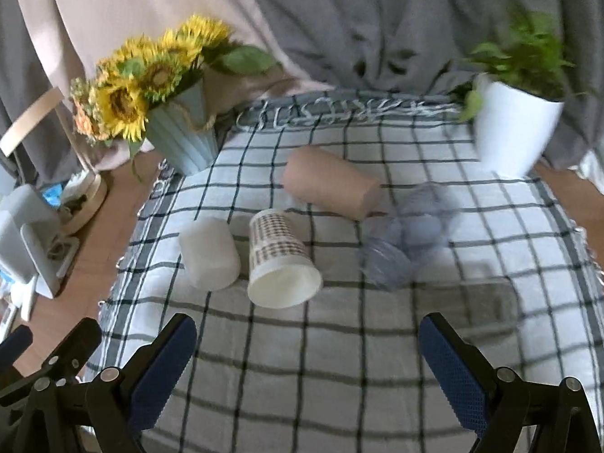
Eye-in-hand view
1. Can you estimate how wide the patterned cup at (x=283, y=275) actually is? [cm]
6 cm
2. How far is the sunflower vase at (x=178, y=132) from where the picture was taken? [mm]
393 mm
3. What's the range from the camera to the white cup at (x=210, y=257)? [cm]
28 cm
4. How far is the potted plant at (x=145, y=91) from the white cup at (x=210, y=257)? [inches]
9 in
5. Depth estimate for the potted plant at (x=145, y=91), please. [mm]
274 mm
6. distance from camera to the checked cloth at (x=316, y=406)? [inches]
9 in
